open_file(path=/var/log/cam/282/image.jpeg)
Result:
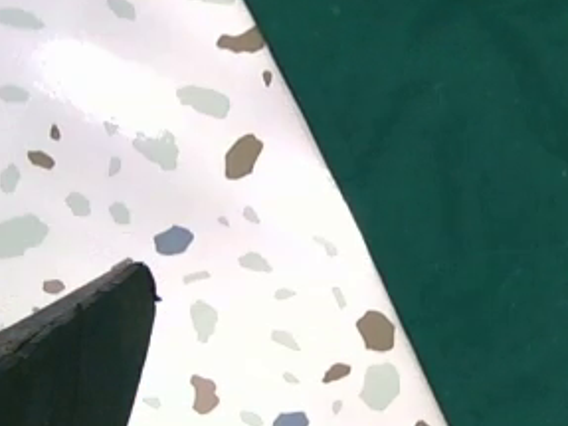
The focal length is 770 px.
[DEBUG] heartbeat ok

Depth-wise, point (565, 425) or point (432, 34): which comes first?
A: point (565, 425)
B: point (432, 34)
B
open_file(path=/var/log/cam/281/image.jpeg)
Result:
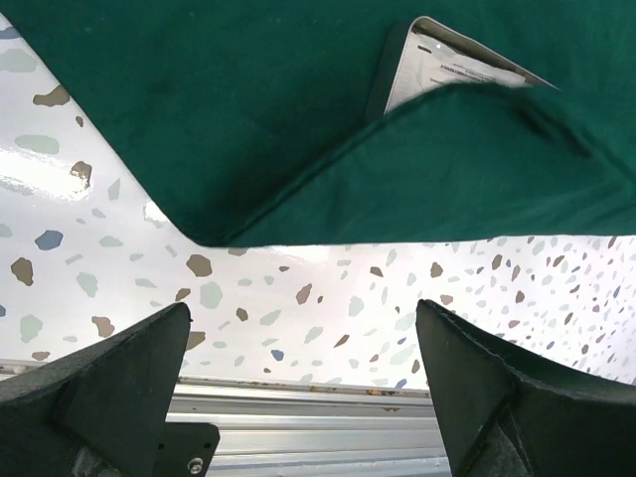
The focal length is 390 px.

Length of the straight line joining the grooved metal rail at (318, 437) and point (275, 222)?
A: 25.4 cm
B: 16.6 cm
A
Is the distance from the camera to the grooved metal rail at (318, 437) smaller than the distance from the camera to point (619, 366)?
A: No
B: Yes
B
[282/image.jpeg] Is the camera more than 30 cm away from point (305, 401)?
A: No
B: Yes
B
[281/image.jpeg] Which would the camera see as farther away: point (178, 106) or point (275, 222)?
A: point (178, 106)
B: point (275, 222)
B
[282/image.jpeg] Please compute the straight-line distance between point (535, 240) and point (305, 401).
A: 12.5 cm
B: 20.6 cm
A
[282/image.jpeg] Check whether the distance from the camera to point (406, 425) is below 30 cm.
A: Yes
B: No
B
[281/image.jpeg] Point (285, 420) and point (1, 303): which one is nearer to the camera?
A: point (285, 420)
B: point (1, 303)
B
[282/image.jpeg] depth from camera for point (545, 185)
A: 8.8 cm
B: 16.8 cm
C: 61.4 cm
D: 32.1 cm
D
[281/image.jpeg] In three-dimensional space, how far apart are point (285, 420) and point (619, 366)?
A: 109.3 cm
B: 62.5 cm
B
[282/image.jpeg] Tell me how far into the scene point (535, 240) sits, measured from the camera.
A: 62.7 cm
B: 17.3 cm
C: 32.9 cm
C
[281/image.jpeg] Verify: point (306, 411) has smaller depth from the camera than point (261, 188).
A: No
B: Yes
A
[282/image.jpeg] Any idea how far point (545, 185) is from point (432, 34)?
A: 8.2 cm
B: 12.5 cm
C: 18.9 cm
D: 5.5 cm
A
